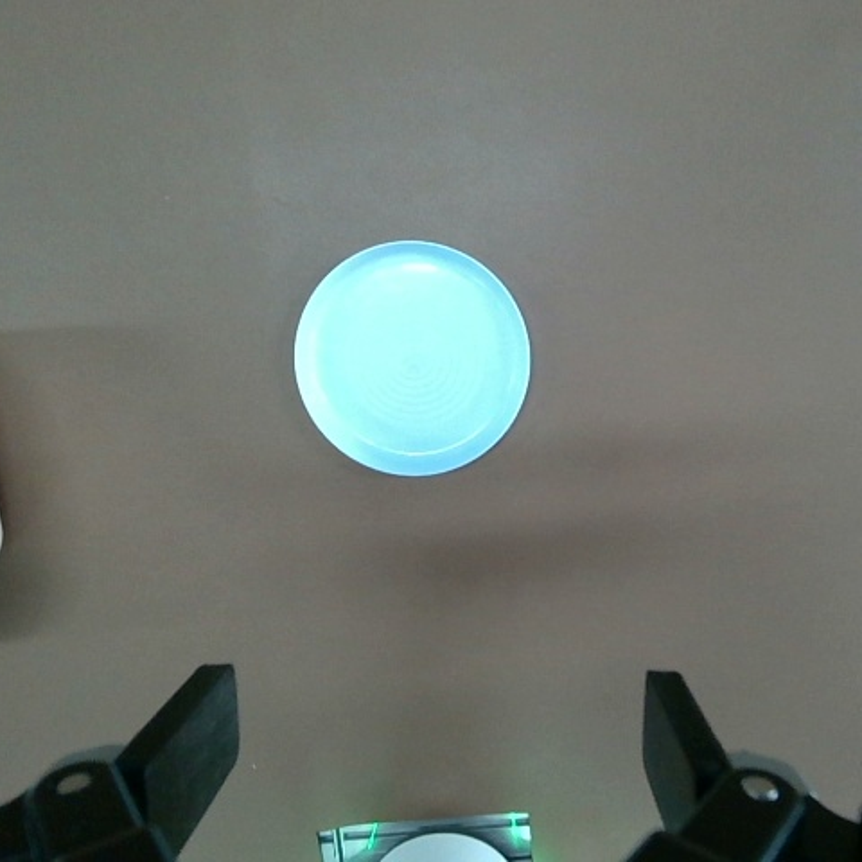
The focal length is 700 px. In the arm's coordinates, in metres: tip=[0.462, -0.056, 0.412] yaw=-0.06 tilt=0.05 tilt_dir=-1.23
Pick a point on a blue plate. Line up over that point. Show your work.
Blue plate: at (410, 349)
Where the gripper would land: (464, 424)
Offset right in the image ≈ -0.042 m
Offset up in the image ≈ 0.062 m
Image right, in the arm's axes = (cos(yaw), sin(yaw)) = (cos(-0.06), sin(-0.06)) = (0.998, -0.060)
Image up, in the arm's axes = (-sin(yaw), cos(yaw)) = (0.060, 0.998)
Move = offset right × image right + offset up × image up = -0.042 × (0.998, -0.060) + 0.062 × (0.060, 0.998) = (-0.038, 0.064) m
Goal = tip + move = (0.462, -0.056) + (-0.038, 0.064) = (0.424, 0.008) m
Distance to move = √((-0.038)² + 0.064²) = 0.074 m
Lined up before moving (within 0.02 m)? 0.074 ≥ 0.02, so no
